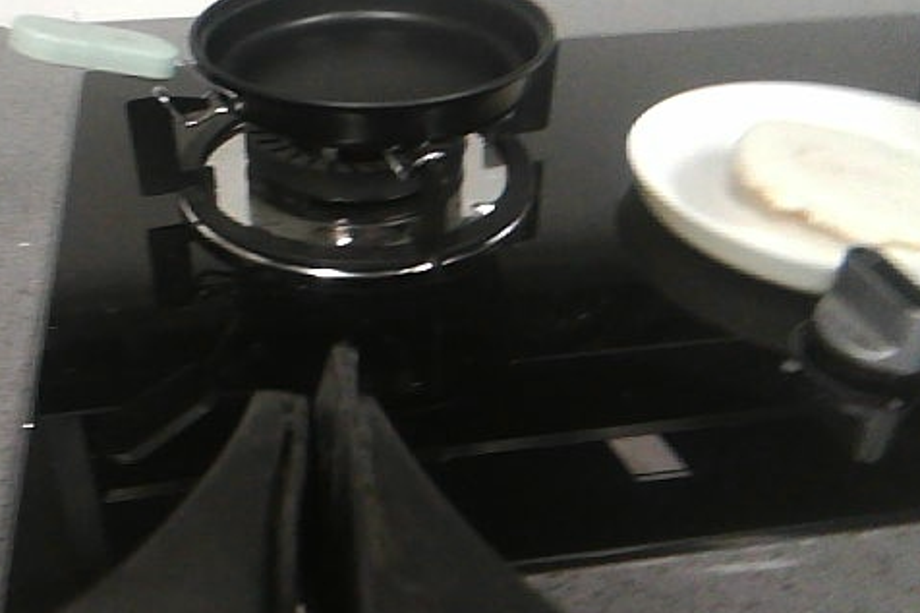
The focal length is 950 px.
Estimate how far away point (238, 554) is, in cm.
7.9
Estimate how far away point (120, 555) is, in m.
0.296
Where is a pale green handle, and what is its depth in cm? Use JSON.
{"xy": [91, 45], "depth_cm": 35.8}
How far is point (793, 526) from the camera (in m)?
0.302
